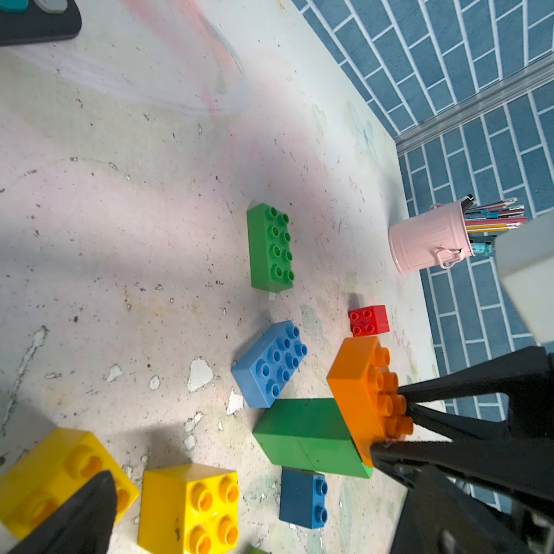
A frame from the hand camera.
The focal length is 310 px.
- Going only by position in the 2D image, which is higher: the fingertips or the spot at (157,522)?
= The fingertips
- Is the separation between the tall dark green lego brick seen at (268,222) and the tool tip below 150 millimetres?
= No
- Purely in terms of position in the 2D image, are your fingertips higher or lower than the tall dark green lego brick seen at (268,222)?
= Lower
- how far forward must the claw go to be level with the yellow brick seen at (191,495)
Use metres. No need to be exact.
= 0.02
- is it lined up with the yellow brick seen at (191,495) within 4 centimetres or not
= No
